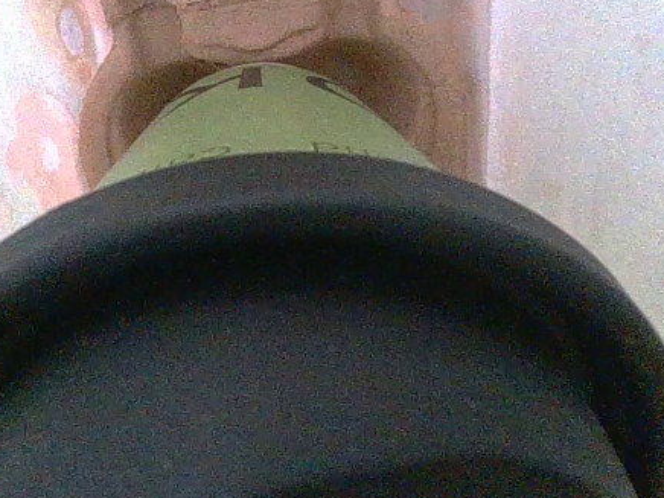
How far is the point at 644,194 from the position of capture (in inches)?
9.09

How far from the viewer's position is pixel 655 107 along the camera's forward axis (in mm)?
215

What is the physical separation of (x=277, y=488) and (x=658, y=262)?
24.3 cm

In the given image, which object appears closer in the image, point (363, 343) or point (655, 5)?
point (363, 343)

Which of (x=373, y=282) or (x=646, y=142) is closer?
(x=373, y=282)

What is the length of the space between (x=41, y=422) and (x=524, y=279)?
4.9 cm

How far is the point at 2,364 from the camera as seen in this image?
60 mm

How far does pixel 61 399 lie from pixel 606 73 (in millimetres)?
208

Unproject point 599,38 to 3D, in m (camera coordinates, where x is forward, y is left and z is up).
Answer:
(0.201, -0.087, 0.069)

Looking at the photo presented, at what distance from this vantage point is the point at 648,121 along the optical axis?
21.7cm

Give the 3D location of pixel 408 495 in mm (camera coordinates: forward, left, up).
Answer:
(47, -6, -19)

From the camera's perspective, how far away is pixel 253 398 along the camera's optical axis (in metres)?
0.047

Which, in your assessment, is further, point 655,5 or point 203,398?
point 655,5

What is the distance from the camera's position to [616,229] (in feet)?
0.777

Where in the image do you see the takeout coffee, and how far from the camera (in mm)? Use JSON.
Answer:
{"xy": [271, 331], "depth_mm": 51}

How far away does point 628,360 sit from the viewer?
0.066 metres

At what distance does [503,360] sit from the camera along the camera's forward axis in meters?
0.057
